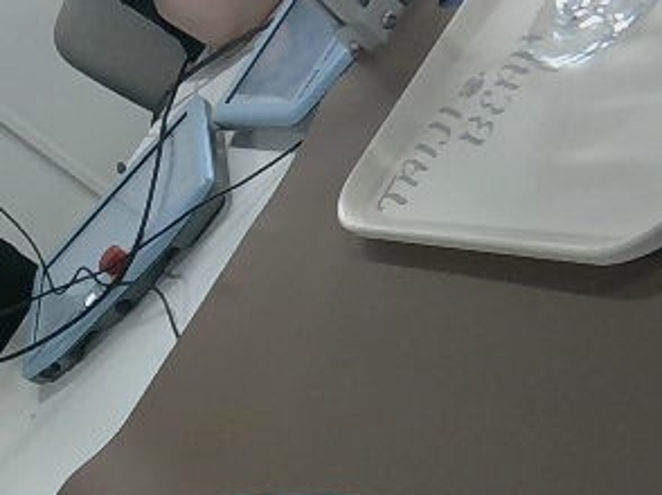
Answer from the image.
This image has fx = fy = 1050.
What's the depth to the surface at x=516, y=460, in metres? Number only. 0.357
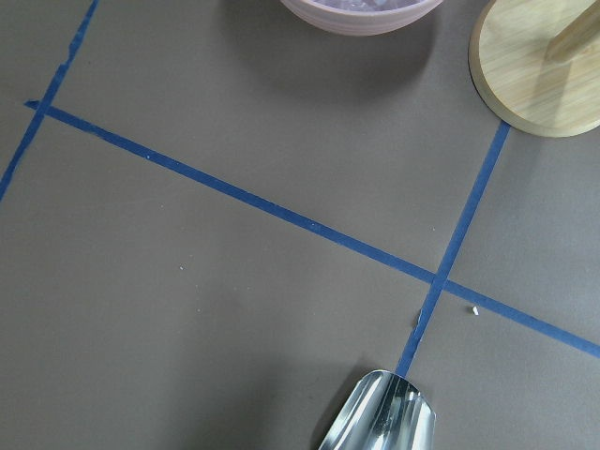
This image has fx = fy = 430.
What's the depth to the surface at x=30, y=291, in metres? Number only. 0.390
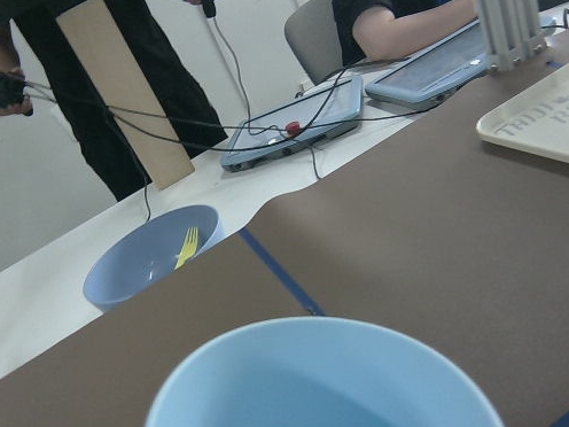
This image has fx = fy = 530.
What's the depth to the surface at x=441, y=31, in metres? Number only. 1.164
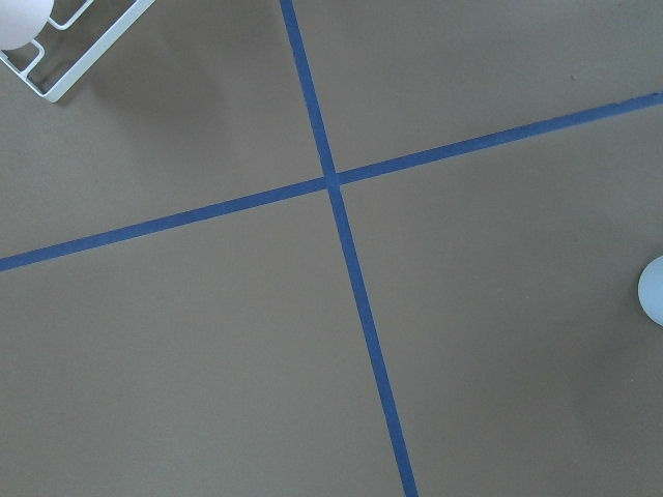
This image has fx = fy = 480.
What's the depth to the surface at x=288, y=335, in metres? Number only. 0.379
